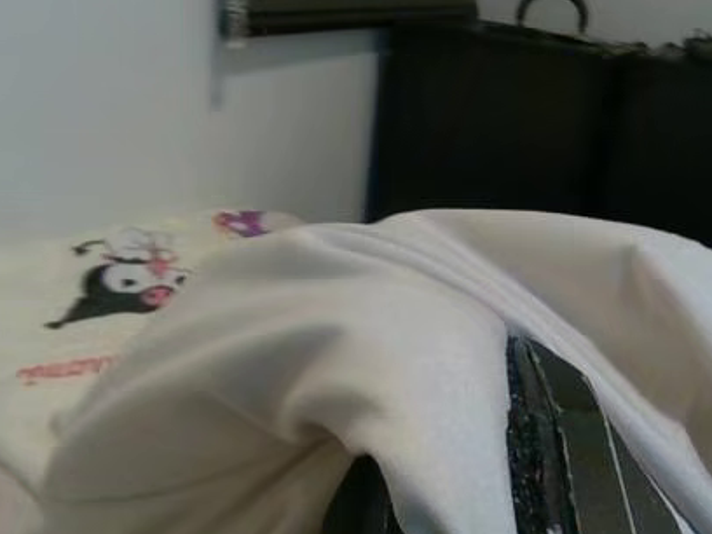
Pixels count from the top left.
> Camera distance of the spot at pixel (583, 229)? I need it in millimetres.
125 mm
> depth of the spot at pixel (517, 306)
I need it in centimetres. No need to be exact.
11 cm
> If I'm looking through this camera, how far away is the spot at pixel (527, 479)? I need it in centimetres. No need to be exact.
7 cm
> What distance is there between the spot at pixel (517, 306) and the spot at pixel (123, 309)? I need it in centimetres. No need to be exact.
82 cm
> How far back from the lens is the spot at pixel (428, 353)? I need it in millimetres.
83 mm
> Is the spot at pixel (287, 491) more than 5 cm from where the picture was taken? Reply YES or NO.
YES
